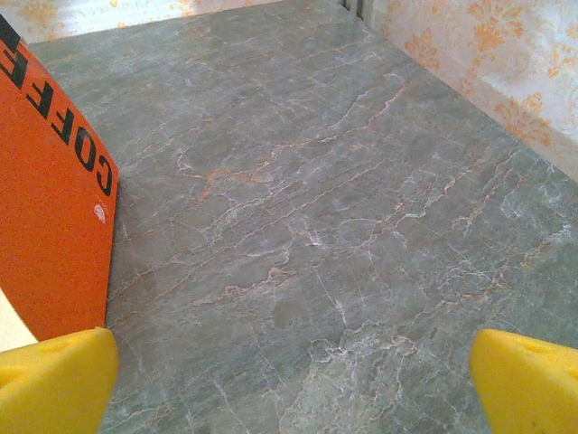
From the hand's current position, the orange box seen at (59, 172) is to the left.
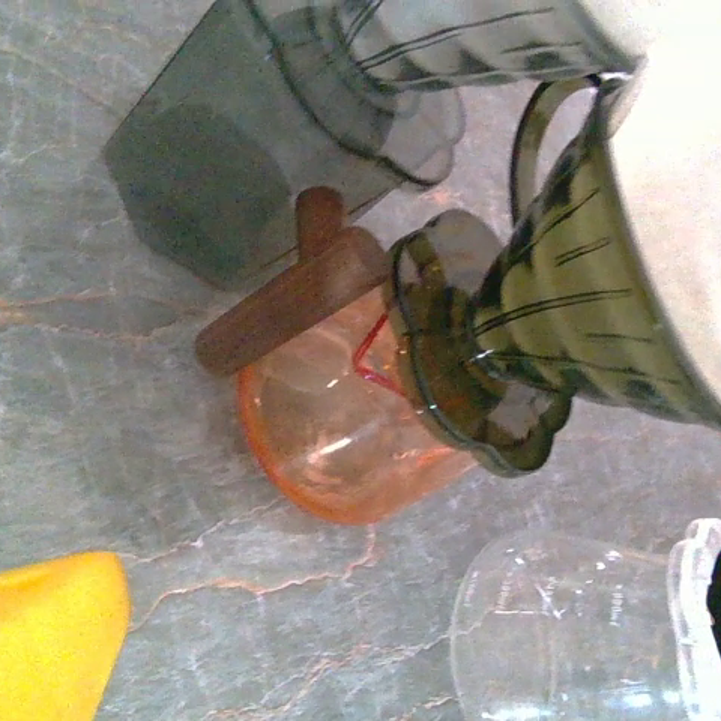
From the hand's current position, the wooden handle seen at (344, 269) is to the left.
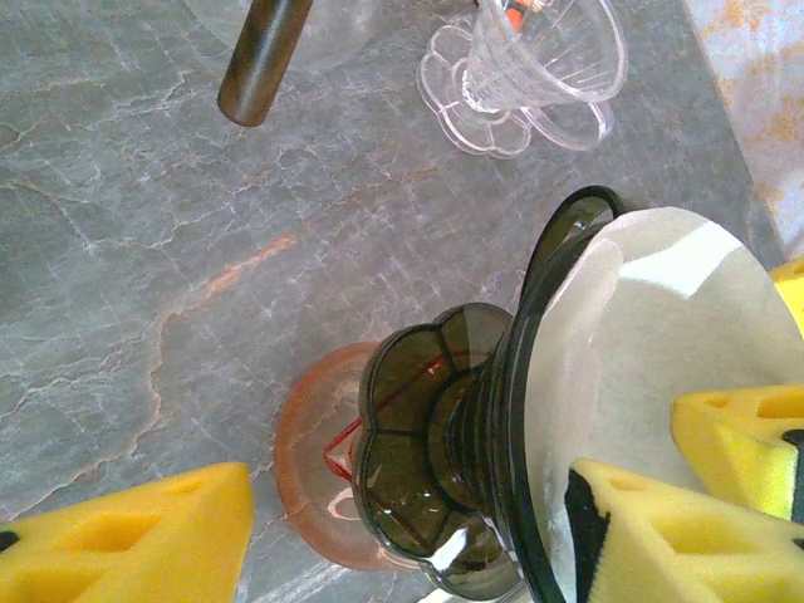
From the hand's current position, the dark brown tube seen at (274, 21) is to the left.
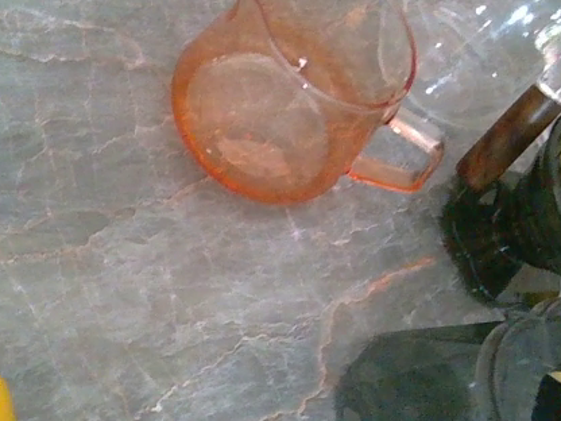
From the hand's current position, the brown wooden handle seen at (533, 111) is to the right.
